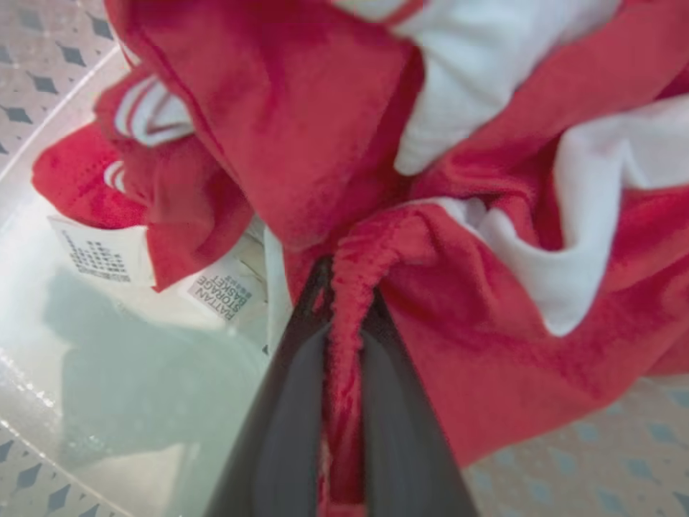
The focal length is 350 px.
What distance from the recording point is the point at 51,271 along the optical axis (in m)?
0.13

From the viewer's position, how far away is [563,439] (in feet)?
0.45

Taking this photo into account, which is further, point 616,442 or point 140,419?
point 140,419

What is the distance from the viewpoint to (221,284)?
14.7 centimetres

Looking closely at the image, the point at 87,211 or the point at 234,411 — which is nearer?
the point at 87,211

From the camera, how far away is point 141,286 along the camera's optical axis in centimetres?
13.9

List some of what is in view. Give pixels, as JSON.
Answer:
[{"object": "clothing", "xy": [446, 179]}]

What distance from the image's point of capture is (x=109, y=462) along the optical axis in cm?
13.3

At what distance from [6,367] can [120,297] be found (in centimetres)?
4.4

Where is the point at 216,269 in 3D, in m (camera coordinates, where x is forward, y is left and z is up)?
(0.145, 0.053, -0.005)

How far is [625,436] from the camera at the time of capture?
123mm

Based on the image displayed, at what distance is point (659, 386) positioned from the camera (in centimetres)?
12.4

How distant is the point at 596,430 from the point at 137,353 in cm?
18.1

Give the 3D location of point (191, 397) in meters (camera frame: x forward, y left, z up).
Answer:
(0.153, 0.067, -0.061)

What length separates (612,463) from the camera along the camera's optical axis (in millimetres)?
121

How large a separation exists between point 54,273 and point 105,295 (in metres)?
0.02

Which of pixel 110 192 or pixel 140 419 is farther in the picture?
pixel 140 419
